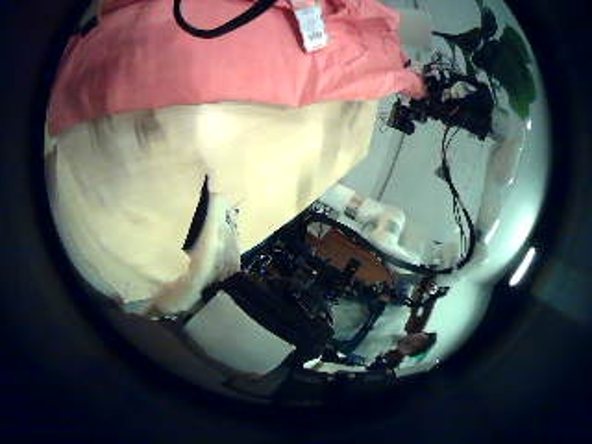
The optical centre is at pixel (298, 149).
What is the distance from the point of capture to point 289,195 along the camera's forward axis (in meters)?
0.30

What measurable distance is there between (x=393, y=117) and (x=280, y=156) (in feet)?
0.96

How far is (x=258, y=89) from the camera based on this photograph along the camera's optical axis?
137 mm

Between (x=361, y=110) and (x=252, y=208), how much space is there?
1.481ft

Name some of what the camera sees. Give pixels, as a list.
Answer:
- label [309,26]

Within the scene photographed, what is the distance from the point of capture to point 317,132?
0.977 ft

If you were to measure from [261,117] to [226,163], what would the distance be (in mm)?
77

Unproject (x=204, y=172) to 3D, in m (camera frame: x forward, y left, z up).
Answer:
(0.148, 0.113, -0.028)

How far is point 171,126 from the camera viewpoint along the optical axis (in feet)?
0.35

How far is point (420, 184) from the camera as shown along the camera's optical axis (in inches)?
35.52

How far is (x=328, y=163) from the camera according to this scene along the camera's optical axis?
39.1 cm

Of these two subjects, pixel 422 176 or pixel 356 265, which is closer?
pixel 356 265

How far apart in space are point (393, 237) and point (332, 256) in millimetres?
1404

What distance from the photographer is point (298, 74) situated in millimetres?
172

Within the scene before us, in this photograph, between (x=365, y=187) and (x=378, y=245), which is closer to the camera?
(x=378, y=245)

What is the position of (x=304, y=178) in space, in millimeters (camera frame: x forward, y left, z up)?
(321, -14, -67)

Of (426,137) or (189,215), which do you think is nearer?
(189,215)

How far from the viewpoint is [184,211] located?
0.447ft
